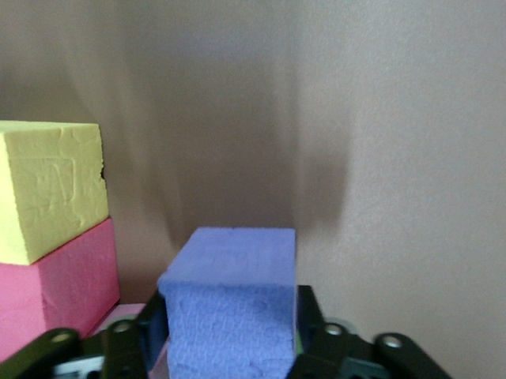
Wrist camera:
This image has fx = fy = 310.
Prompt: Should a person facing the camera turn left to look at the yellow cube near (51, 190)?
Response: no

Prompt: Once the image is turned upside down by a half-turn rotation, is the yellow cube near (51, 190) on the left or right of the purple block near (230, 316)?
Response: right

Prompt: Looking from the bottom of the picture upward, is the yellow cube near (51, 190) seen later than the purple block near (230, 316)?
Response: yes

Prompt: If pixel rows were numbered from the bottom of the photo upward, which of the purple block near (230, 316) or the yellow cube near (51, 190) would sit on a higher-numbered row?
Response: the yellow cube

